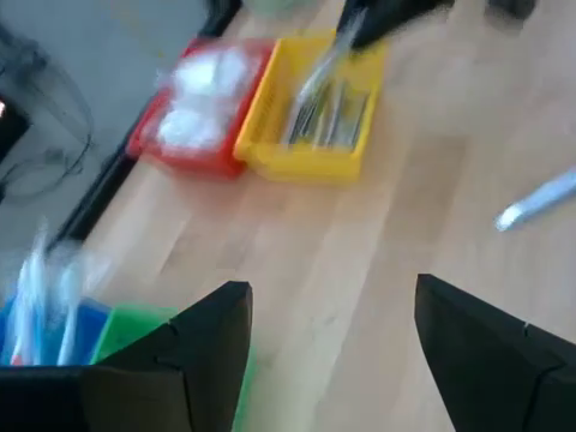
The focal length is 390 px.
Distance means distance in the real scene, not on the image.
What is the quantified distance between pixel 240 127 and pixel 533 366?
33.8 cm

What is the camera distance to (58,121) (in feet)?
7.057

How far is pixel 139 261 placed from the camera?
1.231ft

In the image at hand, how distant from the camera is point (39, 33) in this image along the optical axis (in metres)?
2.815

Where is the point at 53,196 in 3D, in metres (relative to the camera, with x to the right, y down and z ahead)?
(-1.101, -0.093, 1.836)

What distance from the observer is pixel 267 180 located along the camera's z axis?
1.278 ft

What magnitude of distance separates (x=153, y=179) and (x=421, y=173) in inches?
11.27

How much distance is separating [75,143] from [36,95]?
0.673 metres

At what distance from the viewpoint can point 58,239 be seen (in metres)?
0.404

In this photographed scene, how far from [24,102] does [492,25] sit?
270.6 cm

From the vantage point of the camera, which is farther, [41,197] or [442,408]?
[41,197]

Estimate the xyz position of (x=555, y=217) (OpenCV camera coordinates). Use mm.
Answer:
(203, 1, 289)

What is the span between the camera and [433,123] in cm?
36.6

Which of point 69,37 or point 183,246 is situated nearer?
point 183,246

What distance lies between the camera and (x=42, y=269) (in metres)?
0.293

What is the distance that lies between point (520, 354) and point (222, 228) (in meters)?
0.327

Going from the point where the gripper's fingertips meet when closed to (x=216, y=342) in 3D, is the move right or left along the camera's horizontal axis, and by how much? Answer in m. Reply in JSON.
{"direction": "left", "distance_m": 0.026}

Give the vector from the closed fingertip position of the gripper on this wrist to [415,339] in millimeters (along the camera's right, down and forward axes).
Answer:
(78, 66, 161)

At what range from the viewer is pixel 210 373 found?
0.070 meters

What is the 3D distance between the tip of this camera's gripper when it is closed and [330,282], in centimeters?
20.6

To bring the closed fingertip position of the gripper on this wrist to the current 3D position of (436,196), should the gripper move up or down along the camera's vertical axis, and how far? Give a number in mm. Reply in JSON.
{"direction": "up", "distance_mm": 37}

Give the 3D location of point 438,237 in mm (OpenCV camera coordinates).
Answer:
(121, 17, 309)

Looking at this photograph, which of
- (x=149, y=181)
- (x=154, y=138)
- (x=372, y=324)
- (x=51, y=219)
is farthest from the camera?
(x=51, y=219)

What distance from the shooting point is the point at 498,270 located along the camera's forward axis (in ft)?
0.925

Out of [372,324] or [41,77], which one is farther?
[41,77]

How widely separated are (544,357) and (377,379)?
0.222m

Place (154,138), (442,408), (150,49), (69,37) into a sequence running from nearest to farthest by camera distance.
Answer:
(442,408) < (154,138) < (150,49) < (69,37)
